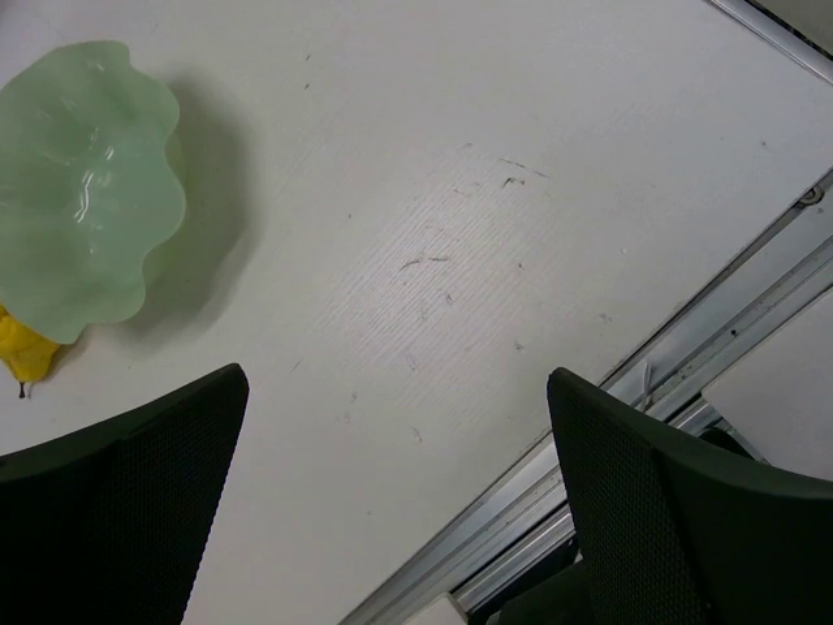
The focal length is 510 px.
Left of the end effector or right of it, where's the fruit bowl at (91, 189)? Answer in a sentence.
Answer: The answer is left.
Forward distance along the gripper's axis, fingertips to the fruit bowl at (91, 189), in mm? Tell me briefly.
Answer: Approx. 288 mm.
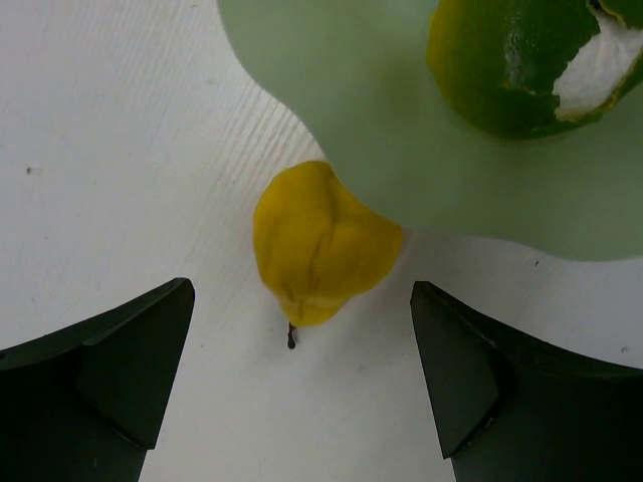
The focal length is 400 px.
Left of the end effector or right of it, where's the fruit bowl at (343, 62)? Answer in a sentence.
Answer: The answer is right.
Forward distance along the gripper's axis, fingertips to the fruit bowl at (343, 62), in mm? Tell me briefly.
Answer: Approx. 57 mm.
